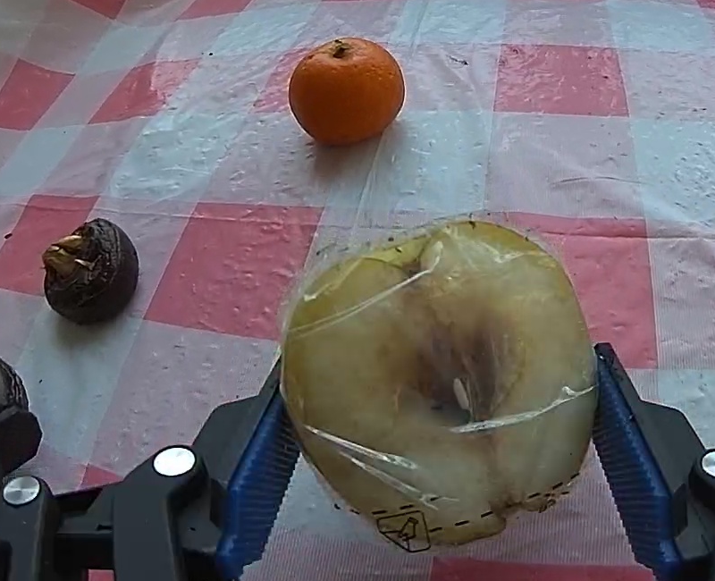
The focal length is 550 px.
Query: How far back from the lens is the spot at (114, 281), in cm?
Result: 18.4
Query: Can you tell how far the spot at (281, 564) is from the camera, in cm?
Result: 13.3
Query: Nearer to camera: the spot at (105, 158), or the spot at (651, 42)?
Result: spot at (651, 42)
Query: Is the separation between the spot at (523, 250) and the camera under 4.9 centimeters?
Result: no
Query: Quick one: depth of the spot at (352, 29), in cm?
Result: 27.4
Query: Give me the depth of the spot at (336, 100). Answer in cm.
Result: 19.5
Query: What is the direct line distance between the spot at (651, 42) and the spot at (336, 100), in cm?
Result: 16.1
